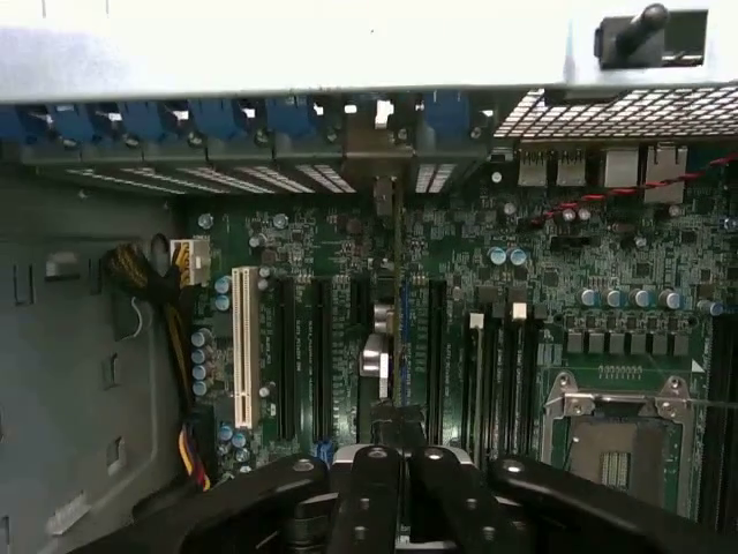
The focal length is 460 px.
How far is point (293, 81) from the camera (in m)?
0.089
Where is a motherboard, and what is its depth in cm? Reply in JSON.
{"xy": [544, 334], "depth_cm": 23.5}
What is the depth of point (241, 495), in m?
0.090
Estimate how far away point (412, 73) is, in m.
0.087
